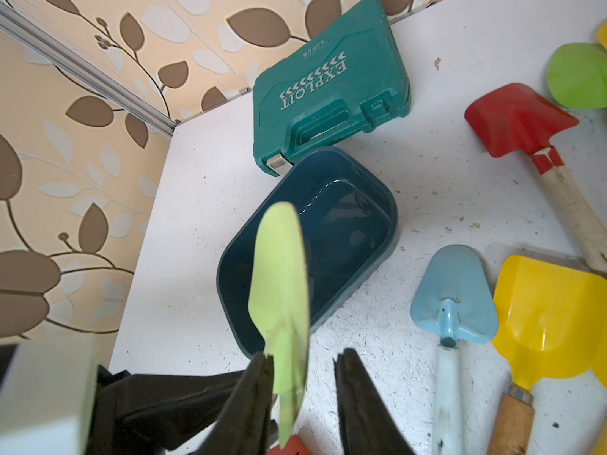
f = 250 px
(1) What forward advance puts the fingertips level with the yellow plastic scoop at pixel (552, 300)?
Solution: about 0.101m
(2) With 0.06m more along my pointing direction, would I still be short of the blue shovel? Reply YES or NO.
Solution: YES
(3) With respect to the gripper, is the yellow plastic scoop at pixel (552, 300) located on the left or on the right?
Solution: right
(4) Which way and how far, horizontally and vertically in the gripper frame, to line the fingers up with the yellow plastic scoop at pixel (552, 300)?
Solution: right 0.209m / down 0.062m
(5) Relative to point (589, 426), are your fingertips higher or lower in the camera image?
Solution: higher
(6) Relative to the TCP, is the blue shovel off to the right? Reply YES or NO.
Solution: YES
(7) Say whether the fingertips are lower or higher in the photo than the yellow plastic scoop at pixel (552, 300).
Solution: lower
